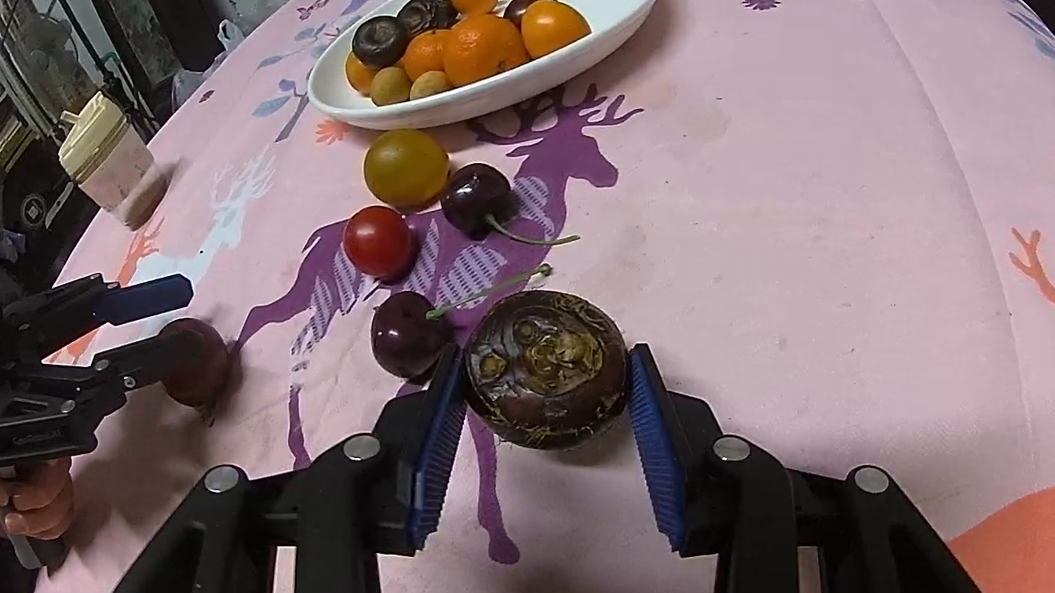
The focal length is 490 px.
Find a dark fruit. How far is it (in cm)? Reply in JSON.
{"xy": [543, 354], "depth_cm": 11.0}
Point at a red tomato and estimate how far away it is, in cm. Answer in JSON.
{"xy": [377, 241], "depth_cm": 19.1}
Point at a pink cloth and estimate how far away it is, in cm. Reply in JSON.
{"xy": [796, 180], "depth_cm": 17.3}
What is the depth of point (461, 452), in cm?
14.4
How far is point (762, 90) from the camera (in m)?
0.21
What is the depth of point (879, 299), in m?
0.13
